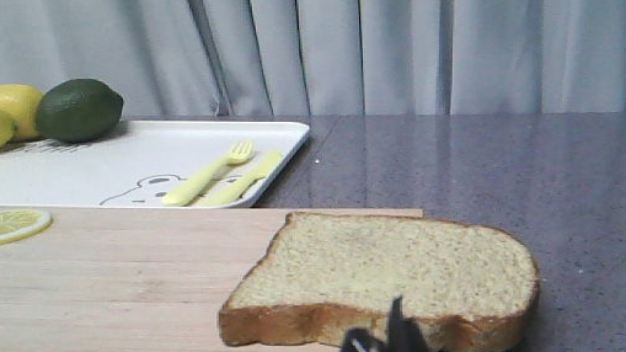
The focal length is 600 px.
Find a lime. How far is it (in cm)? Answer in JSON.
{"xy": [79, 110], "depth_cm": 63.3}
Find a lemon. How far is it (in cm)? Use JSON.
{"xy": [11, 225], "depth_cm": 40.2}
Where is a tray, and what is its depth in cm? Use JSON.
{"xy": [126, 170], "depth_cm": 56.8}
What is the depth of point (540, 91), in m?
0.734
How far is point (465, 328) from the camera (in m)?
0.258
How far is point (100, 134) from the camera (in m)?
0.665
